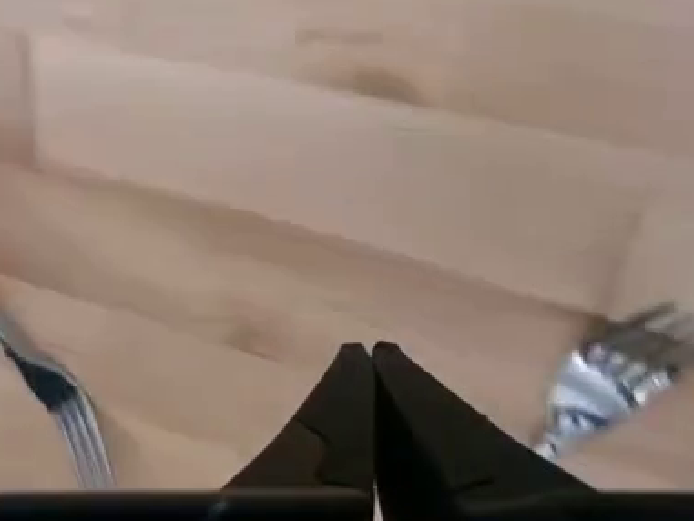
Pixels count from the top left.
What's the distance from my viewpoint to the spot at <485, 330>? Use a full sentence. The camera depth at the spot at <485, 330> is 17.4 cm.
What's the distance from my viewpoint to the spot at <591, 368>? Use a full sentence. The camera depth at the spot at <591, 368> is 16.9 cm.
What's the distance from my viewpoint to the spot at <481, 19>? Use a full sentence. The camera depth at the spot at <481, 19> is 14.5 cm.
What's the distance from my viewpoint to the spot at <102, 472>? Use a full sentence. The camera depth at the spot at <102, 472> is 24.7 cm.
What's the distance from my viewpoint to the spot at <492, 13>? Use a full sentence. The camera depth at the spot at <492, 13> is 14.4 cm.
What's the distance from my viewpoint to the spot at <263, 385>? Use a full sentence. The camera depth at the spot at <263, 385> is 20.6 cm.
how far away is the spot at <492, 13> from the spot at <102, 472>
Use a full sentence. A string stretched from the spot at <102, 472> to the spot at <492, 13> would measure 22.9 cm.
